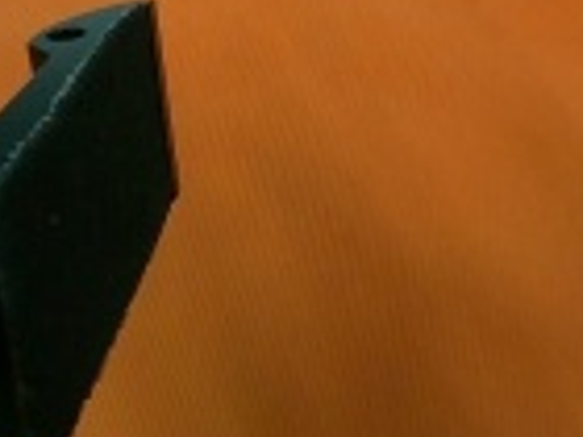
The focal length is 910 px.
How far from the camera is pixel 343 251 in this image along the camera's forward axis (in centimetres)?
14.9

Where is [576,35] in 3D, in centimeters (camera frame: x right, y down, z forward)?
(5.2, -3.3, 15.8)

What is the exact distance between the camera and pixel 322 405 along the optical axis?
0.141 meters

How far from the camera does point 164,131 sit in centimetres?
11.4

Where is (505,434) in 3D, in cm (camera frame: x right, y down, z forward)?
(3.2, 3.2, 13.4)

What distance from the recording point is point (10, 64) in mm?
175

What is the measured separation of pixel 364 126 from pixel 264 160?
1.8 centimetres

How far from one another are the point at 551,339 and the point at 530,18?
6.0 cm

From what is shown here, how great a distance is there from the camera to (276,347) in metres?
0.146

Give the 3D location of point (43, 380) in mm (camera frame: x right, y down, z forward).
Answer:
(-21, 13, 83)

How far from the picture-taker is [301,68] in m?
0.163

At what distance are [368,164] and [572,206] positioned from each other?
0.035m

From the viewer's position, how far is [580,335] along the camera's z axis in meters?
0.136

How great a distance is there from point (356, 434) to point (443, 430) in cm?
1.3

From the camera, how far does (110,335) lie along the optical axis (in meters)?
0.096

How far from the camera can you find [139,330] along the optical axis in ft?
0.484

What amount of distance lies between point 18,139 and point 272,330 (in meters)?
0.074
